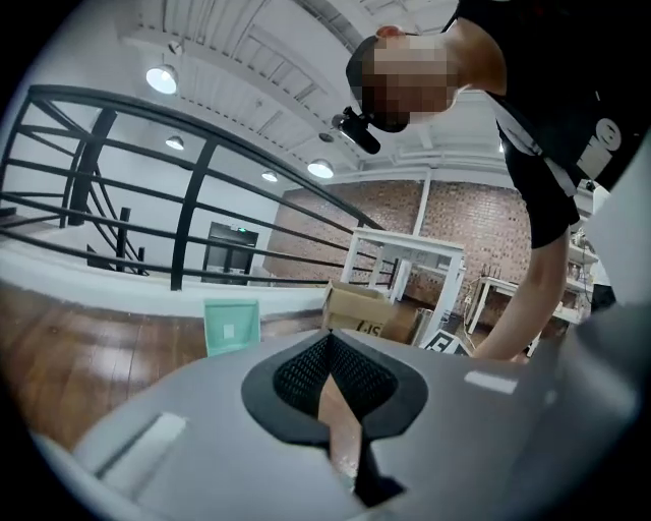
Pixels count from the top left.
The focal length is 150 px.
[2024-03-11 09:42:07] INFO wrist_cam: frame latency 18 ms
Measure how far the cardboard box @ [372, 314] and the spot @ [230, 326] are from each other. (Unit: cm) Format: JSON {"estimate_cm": 81.9}
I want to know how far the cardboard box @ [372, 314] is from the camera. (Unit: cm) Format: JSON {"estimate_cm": 95.5}
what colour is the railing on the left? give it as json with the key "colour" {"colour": "black"}
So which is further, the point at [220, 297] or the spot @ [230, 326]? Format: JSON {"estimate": "point at [220, 297]"}
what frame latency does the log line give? the log gives a frame latency of 18 ms.
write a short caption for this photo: a person in a black t-shirt leans over near a gripper camera in a room with a brick wall and wooden floor.
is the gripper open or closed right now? it looks open
